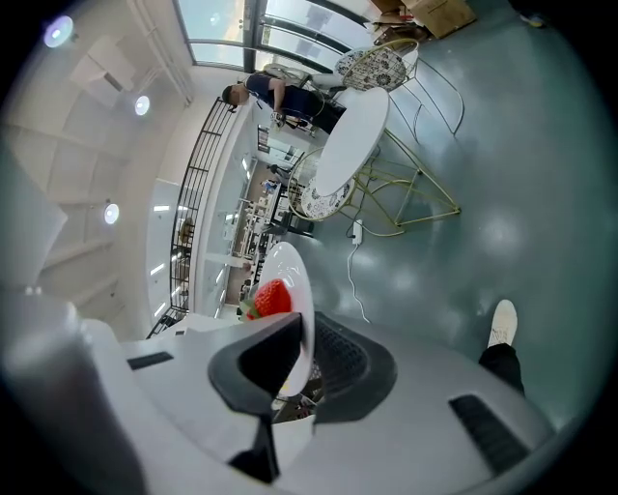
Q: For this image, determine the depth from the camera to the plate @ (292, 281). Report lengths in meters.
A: Somewhere near 0.13 meters.
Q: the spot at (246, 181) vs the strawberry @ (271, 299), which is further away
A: The more distant is the spot at (246, 181).
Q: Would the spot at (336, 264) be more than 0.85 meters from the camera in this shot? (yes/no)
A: Yes
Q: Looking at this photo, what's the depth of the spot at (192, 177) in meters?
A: 3.68 meters or so.
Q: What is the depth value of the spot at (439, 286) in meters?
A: 0.59 meters, roughly.
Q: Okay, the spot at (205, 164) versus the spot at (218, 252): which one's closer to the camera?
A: Looks like the spot at (205, 164).
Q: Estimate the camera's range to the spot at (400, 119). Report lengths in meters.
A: Approximately 1.02 meters.
